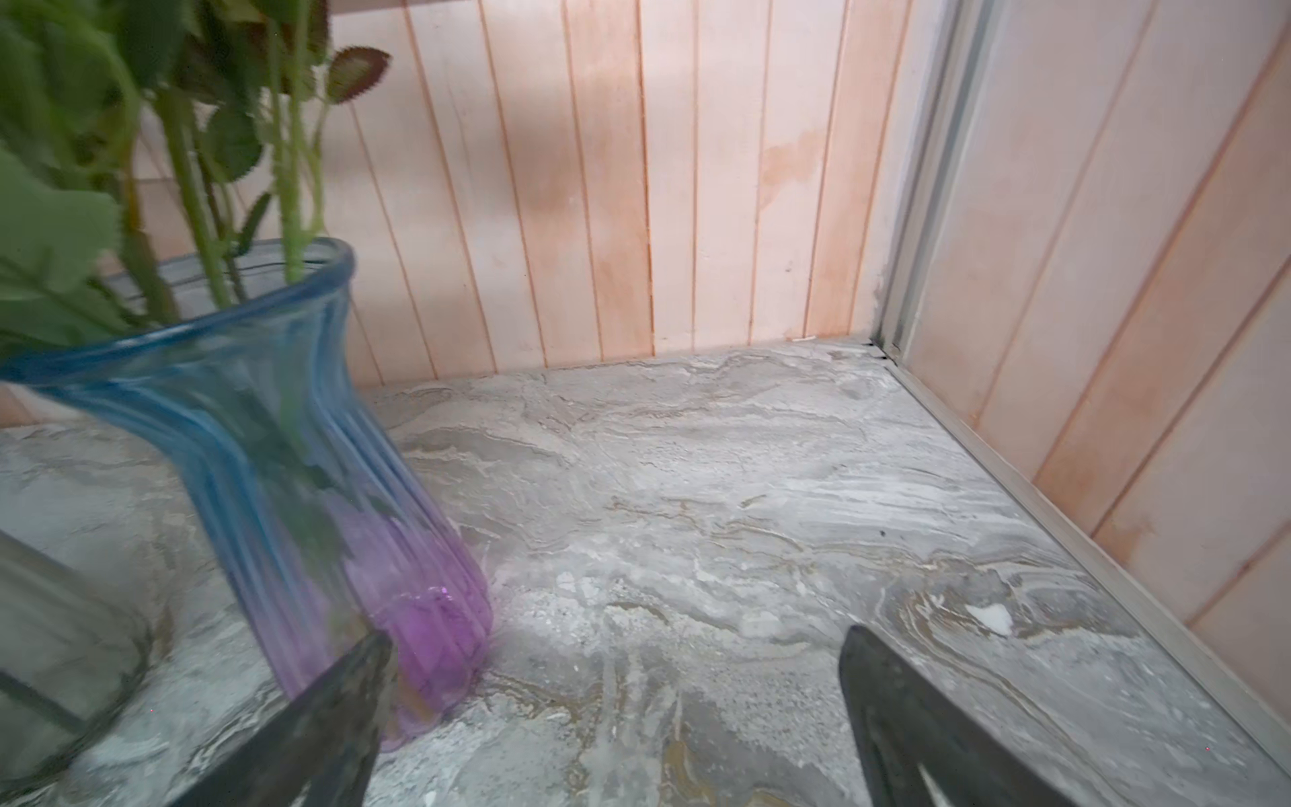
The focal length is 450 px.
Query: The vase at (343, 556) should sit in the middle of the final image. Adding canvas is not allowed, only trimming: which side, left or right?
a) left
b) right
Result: b
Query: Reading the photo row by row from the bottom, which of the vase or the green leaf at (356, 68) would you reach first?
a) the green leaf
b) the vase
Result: b
